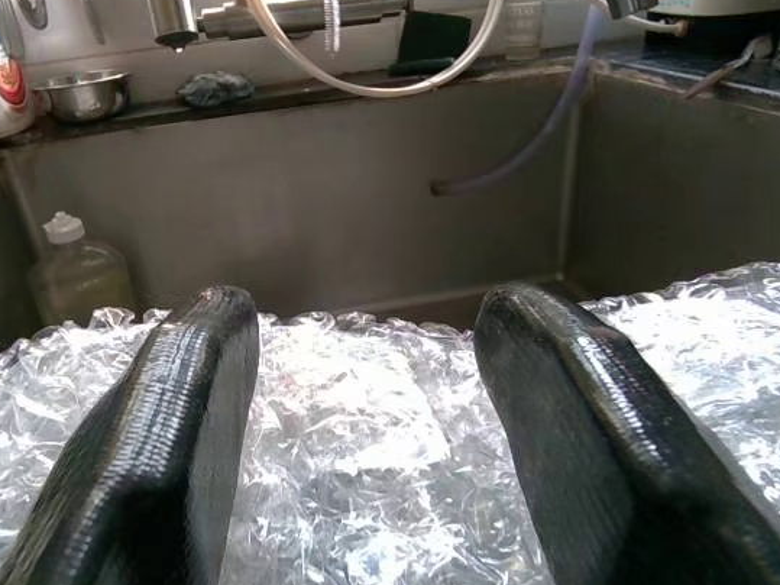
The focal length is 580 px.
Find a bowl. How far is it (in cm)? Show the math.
Pixel: (81, 97)
Opposite edges: (43, 104), (128, 90)
Apparent span = √((128 − 43)² + (104 − 90)²) = 86 px
Real span ≈ 7.5 cm
Depth = focal length × real span / apparent span = 580 × 7.5 / 86 = 50.6 cm
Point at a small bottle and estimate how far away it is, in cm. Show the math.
Pixel: (81, 278)
Opposite edges: (29, 282), (117, 253)
Apparent span = √((117 − 29)² + (282 − 253)²) = 93 px
Real span ≈ 7.5 cm
Depth = focal length × real span / apparent span = 580 × 7.5 / 93 = 46.8 cm
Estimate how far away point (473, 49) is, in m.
0.51
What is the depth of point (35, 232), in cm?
50.8
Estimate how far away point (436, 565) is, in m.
0.10
